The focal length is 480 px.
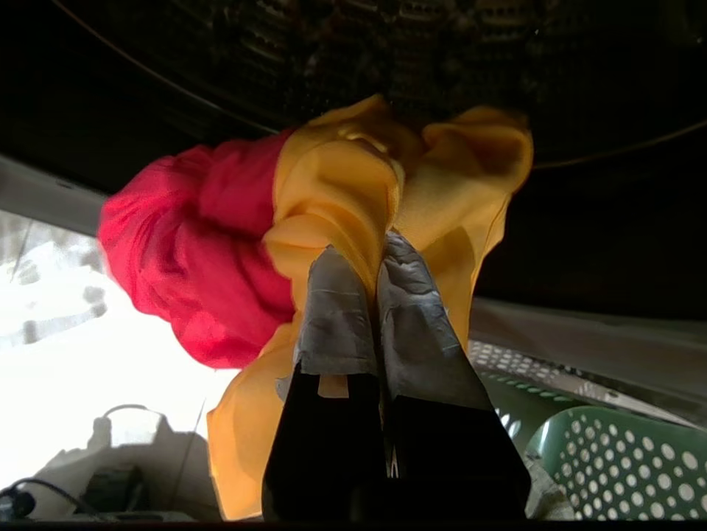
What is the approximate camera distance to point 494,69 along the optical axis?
471mm

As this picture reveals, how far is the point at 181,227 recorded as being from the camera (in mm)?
221

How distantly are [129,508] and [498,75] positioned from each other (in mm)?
680

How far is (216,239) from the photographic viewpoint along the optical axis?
215 mm

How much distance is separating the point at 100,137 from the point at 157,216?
12.0cm

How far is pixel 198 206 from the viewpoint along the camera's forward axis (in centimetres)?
23.8

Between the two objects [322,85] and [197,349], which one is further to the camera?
[322,85]

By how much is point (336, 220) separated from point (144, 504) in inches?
27.08

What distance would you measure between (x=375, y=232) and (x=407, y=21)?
451 millimetres

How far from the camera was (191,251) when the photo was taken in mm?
213

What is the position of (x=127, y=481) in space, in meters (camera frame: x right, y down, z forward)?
(-0.313, 0.298, 0.637)

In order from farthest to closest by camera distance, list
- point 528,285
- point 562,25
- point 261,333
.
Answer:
point 562,25, point 528,285, point 261,333

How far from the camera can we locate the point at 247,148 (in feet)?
0.796

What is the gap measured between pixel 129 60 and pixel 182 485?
638 mm

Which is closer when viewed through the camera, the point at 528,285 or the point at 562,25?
the point at 528,285

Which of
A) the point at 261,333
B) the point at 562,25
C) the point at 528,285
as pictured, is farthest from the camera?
the point at 562,25

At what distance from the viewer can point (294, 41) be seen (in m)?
0.476

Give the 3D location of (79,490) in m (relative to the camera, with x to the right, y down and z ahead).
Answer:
(-0.421, 0.344, 0.703)

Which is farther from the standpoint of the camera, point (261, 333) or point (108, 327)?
point (108, 327)

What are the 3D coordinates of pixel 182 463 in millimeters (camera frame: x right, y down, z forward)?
(-268, 309, 728)

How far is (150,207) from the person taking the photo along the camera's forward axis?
24.1cm

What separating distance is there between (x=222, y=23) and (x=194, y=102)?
128 millimetres

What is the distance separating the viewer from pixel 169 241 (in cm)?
22.8
